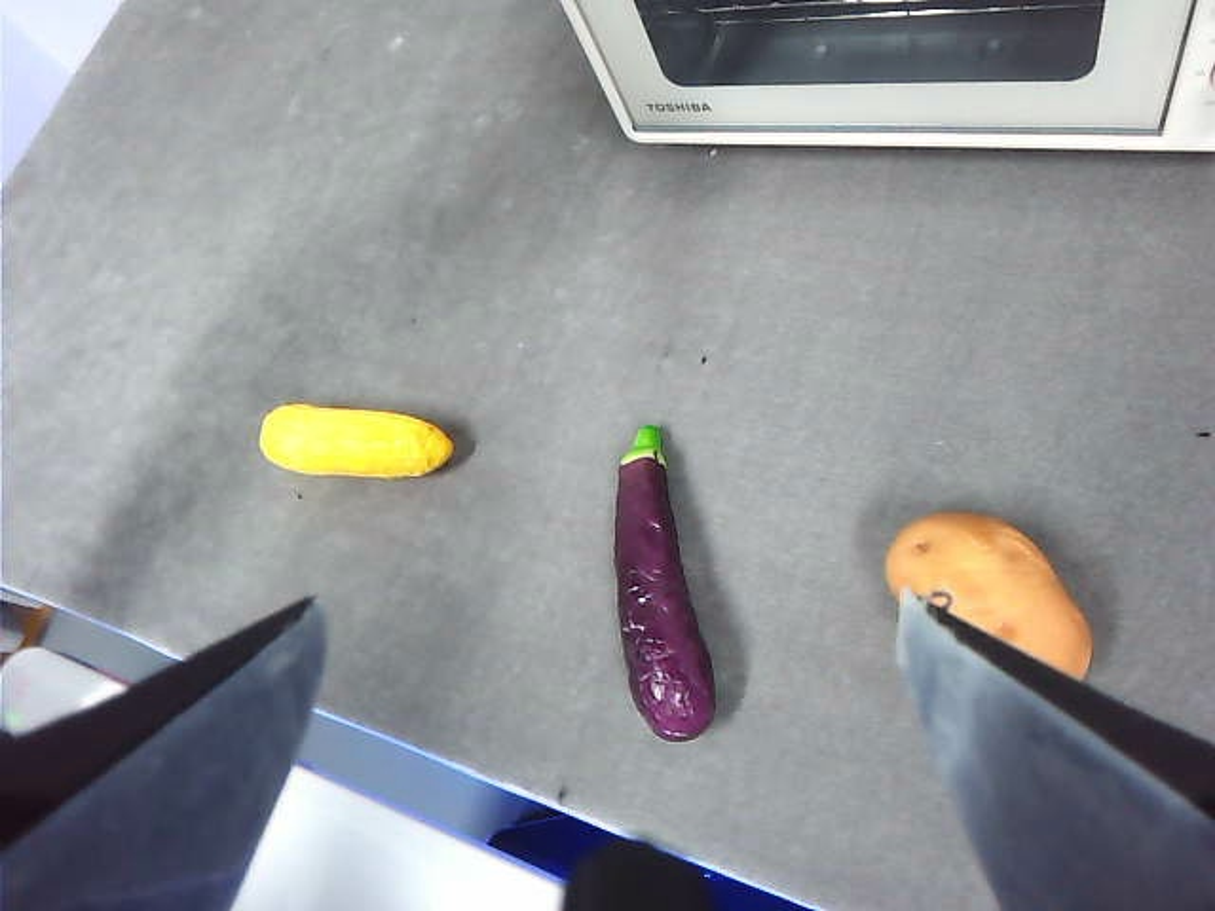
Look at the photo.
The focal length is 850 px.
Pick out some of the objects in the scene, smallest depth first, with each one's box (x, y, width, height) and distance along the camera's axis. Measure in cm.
1. brown potato: [887, 512, 205, 166], 34.8 cm
2. purple eggplant: [615, 425, 101, 315], 39.5 cm
3. white toaster oven: [562, 0, 653, 150], 44.5 cm
4. yellow corn: [260, 404, 194, 74], 51.9 cm

